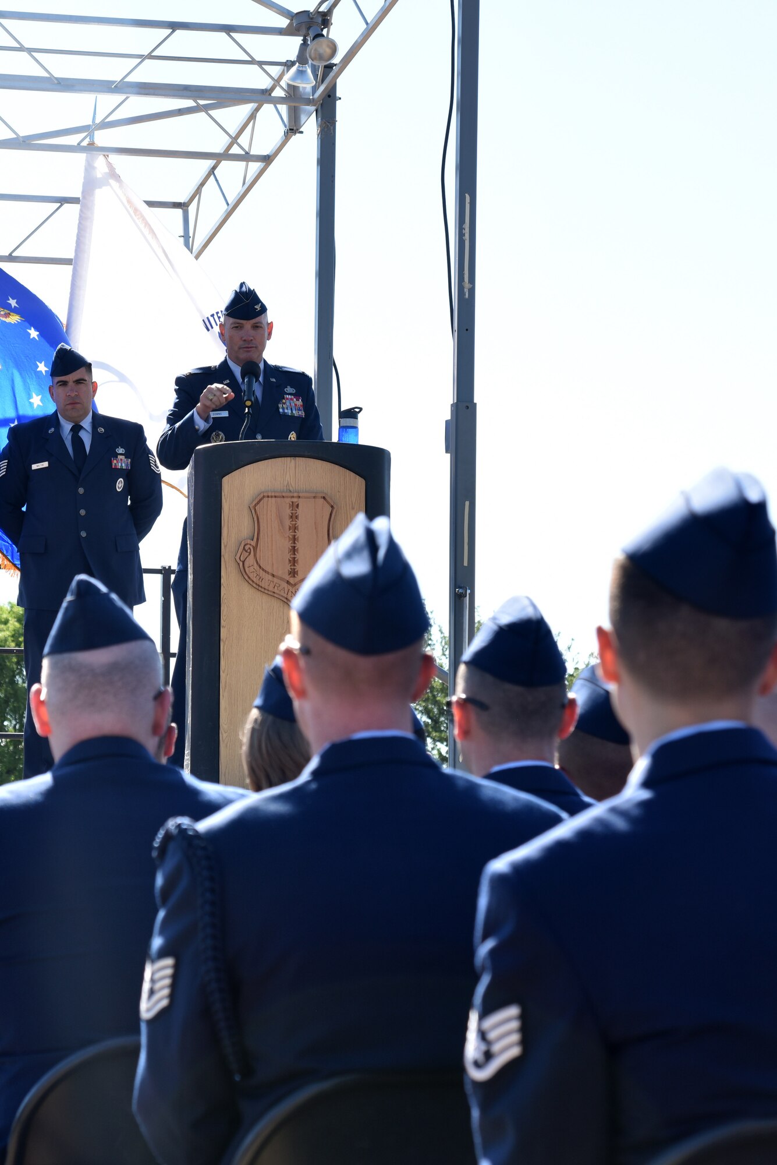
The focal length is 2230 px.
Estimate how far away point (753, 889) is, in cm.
287.8
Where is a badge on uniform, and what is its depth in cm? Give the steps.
Pixel: (492, 1041)
Edges: (471, 1079), (515, 1003)
Size in the image = √((515 − 471)² + (1079 − 1003)²) = 88 px
Actual size ≈ 11.3 cm
Distance from the camera = focal length × actual size / size in the image = 2230 × 11.3 / 88 = 286.4 cm
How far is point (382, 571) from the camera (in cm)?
333.5
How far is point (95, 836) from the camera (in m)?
3.531
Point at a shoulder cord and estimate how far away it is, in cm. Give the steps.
Pixel: (209, 939)
Edges: (184, 818), (240, 1079)
Size in the image = √((240 − 184)² + (1079 − 818)²) = 267 px
Actual size ≈ 37.5 cm
Distance from the camera = focal length × actual size / size in the image = 2230 × 37.5 / 267 = 313.2 cm
